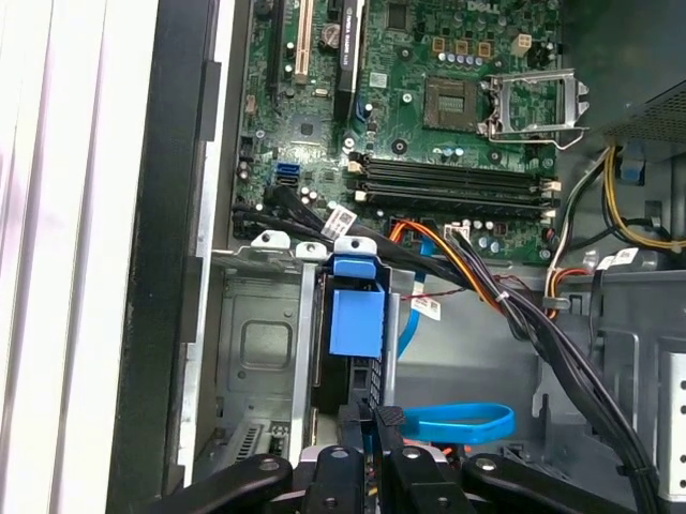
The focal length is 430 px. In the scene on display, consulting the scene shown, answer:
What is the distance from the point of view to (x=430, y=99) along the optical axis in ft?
1.070

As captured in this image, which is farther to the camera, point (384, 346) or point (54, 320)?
point (54, 320)

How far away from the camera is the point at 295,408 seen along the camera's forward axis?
0.559 ft

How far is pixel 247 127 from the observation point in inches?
12.35

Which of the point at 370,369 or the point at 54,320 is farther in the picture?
the point at 54,320

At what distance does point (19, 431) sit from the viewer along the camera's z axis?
0.305 m

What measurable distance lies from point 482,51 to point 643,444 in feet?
0.937

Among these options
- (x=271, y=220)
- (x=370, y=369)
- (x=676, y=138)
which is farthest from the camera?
(x=676, y=138)

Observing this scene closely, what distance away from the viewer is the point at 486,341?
33.7 cm

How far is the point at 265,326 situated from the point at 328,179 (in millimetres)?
120

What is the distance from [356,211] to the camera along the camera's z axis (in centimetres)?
31.4

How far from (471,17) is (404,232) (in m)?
0.189

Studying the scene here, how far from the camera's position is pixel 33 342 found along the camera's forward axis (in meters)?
0.310

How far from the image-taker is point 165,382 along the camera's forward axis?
14.9 centimetres

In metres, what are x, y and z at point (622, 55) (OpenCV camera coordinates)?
(0.185, -0.138, 0.277)

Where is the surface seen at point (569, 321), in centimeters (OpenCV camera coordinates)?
(15.3, 3.9, 28.3)

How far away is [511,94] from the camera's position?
0.332 meters

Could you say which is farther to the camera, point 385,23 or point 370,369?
point 385,23

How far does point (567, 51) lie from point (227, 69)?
11.69 inches

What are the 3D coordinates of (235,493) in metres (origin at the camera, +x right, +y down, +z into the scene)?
(-0.024, 0.053, 0.097)

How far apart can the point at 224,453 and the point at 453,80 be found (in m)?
0.309

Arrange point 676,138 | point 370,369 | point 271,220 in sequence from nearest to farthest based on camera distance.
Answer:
point 370,369, point 271,220, point 676,138

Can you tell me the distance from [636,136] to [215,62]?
29.6cm
